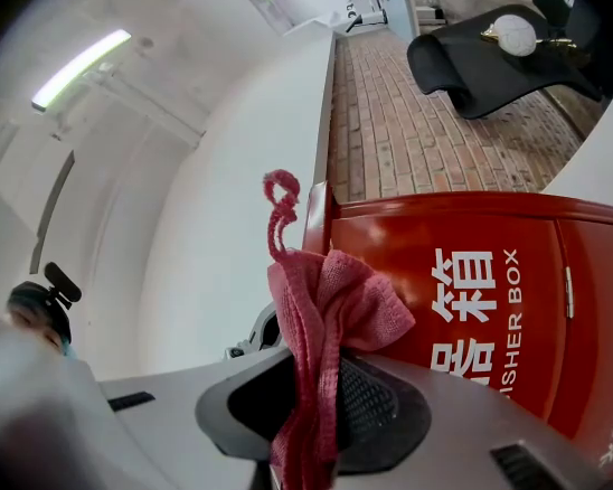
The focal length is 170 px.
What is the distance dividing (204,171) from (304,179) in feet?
3.108

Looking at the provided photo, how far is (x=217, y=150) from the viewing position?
1095mm

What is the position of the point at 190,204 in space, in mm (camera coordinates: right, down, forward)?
(-775, -289, 1021)

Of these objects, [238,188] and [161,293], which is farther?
[161,293]

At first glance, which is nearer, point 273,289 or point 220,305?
point 273,289

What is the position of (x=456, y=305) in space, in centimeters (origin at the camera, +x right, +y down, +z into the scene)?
(9.3, 3.5, 7.8)

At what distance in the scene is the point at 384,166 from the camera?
58.8cm

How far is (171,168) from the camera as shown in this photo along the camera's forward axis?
5.083 feet

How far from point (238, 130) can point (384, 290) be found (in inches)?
53.02

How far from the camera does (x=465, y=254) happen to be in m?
0.084

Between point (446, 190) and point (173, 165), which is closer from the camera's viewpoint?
point (446, 190)

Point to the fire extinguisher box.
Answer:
(499, 307)

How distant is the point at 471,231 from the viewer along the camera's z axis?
0.287 feet

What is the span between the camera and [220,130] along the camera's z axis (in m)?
1.266

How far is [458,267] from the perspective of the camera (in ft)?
0.277

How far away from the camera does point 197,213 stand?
90.8cm

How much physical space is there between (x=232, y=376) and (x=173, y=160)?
2.334 m

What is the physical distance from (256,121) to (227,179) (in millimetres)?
451
